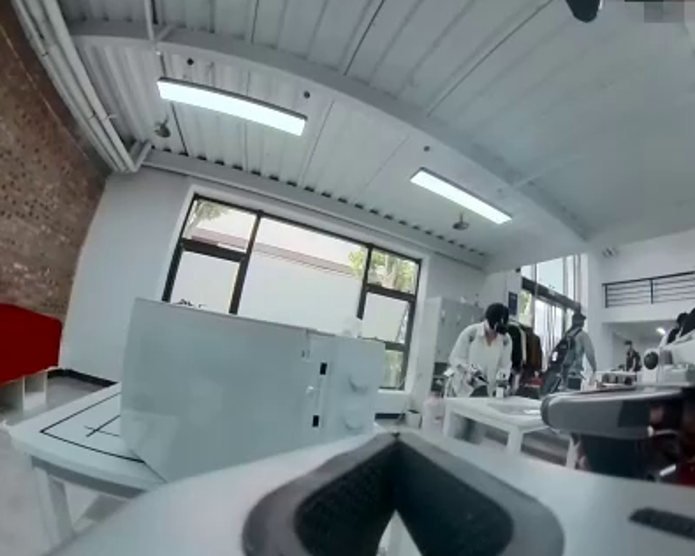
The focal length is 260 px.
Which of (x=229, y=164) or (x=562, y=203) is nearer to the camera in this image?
(x=562, y=203)

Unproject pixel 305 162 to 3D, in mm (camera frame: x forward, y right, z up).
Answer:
(3002, -504, 1326)

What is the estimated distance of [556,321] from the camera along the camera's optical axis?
4706 mm

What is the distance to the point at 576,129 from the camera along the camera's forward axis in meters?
1.55

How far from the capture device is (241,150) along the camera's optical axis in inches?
114.83

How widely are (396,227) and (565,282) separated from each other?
168.00 inches

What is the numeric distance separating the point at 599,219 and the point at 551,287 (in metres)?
2.88

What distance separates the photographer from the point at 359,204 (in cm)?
372.1

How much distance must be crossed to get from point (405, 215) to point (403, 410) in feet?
9.34

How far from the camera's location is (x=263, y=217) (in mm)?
3692

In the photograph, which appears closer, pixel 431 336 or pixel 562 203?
pixel 562 203

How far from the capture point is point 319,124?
2366 mm

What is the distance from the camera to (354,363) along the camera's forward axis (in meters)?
0.48

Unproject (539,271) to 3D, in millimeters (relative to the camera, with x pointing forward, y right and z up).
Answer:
(4765, 4043, 210)

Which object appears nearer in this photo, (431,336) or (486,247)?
(431,336)

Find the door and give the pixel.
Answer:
(208, 384)

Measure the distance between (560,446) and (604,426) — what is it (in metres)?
3.81

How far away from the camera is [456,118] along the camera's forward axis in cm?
191.6
